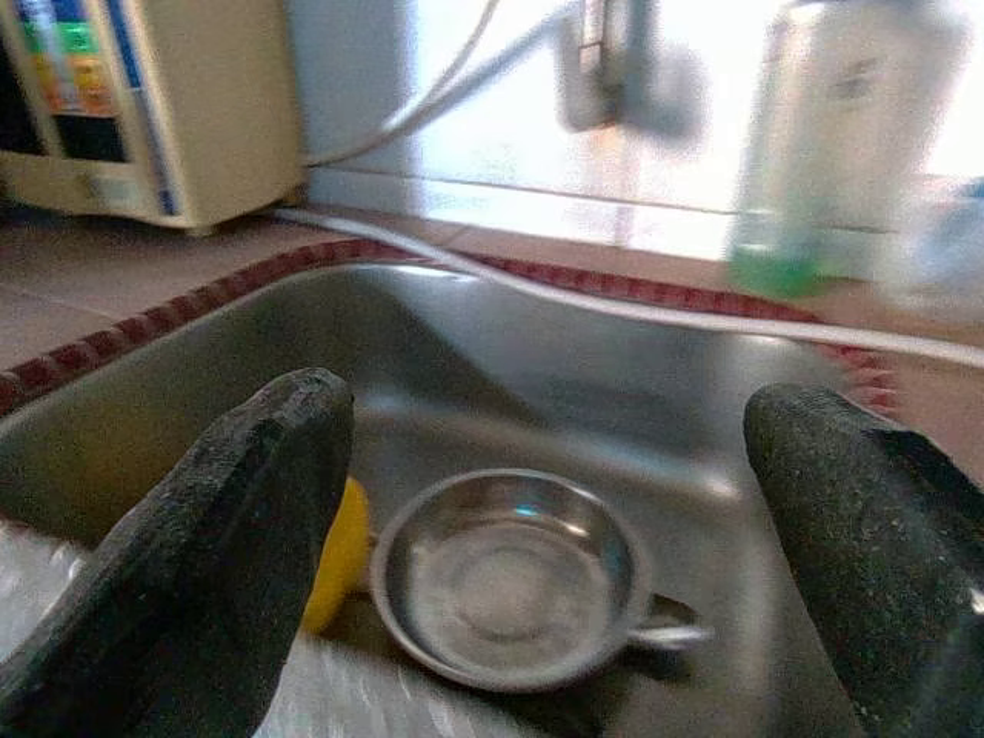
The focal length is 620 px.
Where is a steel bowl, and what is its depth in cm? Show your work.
Position in the image: (511, 580)
Opposite edges: (384, 620), (638, 540)
Size in pixels = √((638 - 384)² + (620 - 540)²) = 266 px
Physical size ≈ 15.8 cm
Distance from the camera = focal length · physical size / size in pixels = 620 · 15.8 / 266 = 36.8 cm
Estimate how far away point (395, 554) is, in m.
0.39
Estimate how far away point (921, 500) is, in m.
0.07
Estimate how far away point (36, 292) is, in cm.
40.8
